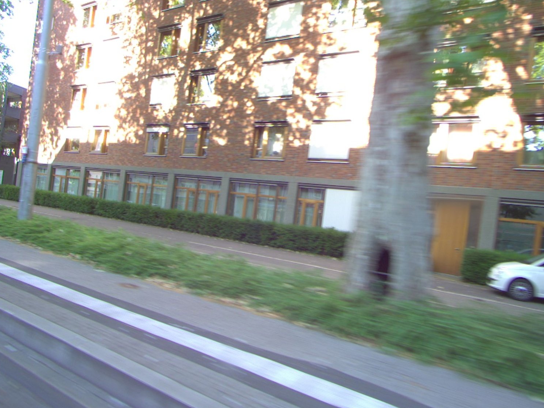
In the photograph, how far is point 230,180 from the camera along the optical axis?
19.5 metres

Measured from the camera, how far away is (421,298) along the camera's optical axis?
165 inches

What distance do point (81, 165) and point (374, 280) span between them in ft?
88.3

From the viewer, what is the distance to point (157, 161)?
22.4 metres

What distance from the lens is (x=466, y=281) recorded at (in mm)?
12498

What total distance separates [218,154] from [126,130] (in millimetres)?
8145

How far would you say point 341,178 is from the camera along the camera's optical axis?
16.6 metres

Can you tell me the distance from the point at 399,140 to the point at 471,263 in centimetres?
959

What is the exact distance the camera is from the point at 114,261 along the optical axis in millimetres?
5964

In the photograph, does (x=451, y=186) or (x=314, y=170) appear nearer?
(x=451, y=186)

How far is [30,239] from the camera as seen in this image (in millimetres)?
7502

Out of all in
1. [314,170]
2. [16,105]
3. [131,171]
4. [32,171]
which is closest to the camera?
[32,171]

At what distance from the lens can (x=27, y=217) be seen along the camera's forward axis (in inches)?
338

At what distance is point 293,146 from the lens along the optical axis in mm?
17931

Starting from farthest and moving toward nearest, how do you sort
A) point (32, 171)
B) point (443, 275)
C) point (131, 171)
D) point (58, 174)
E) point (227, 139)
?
point (58, 174)
point (131, 171)
point (227, 139)
point (443, 275)
point (32, 171)

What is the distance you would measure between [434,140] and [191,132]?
1904 cm

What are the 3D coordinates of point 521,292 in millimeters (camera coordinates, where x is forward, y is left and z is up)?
(9857, -6721, -2287)

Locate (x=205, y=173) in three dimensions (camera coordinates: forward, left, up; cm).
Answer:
(2044, 383, 169)

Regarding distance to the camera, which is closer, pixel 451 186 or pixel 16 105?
pixel 451 186

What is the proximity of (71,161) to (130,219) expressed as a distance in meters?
10.2

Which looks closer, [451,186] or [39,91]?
[39,91]

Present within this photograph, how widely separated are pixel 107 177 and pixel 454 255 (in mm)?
22222

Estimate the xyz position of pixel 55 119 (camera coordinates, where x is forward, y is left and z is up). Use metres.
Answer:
(28.33, 17.26, 6.53)
